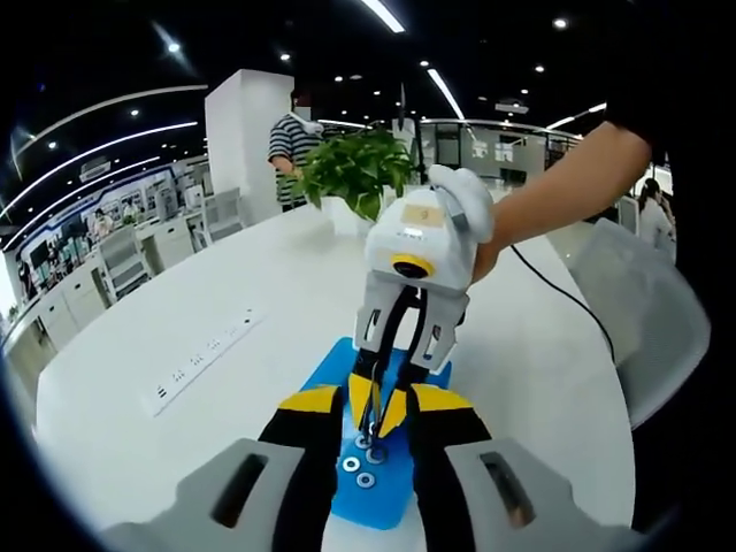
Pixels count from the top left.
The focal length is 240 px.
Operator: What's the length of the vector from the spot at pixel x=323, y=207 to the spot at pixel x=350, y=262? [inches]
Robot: 10.2
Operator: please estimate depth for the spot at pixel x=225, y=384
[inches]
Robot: 10.0
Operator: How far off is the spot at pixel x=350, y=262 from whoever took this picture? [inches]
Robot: 22.1
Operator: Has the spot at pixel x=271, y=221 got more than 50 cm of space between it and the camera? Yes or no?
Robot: Yes.
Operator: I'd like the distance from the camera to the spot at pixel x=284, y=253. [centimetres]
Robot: 65.3
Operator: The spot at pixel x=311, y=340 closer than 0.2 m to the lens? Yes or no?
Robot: No.
